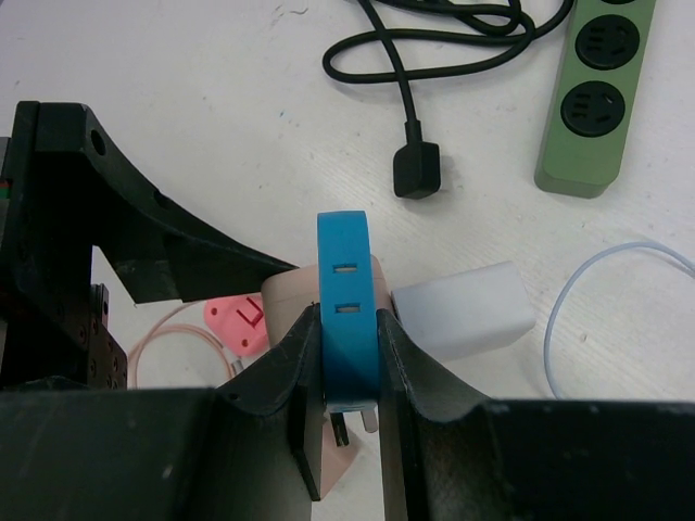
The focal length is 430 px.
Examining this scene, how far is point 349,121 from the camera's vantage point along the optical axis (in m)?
0.34

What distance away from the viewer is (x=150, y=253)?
16.1 cm

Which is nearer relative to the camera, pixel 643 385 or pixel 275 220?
pixel 643 385

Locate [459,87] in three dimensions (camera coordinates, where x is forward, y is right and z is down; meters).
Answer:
(0.317, 0.077, -0.134)

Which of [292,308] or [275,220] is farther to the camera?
[275,220]

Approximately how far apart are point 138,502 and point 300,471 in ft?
0.21

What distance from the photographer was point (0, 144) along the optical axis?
11.0 cm

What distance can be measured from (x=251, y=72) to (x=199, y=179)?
102mm

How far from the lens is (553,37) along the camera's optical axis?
0.997 ft

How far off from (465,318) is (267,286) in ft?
0.29

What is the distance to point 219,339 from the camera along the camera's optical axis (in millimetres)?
325

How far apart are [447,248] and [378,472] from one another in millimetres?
168

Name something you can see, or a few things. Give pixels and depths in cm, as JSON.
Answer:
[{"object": "flat blue plug", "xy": [348, 305], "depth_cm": 12.7}, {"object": "white adaptor", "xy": [462, 309], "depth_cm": 19.3}, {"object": "cube", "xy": [288, 299], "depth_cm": 18.7}]

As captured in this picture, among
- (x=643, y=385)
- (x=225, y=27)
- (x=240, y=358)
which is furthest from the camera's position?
(x=225, y=27)

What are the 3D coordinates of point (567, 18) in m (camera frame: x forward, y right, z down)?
(0.301, 0.151, -0.178)

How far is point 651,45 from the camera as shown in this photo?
0.945 feet

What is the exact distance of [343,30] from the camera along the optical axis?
1.133ft

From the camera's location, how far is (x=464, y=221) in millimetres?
306
